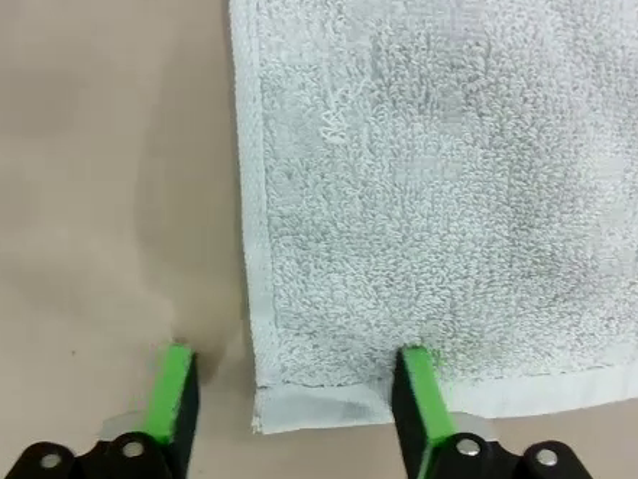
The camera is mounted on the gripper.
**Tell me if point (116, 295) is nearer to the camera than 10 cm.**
No.

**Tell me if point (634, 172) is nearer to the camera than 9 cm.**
No.

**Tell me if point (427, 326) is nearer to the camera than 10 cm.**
No.

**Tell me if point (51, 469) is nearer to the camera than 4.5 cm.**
No.

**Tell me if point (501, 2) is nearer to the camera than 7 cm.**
No.

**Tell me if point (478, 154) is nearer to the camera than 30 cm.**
Yes.

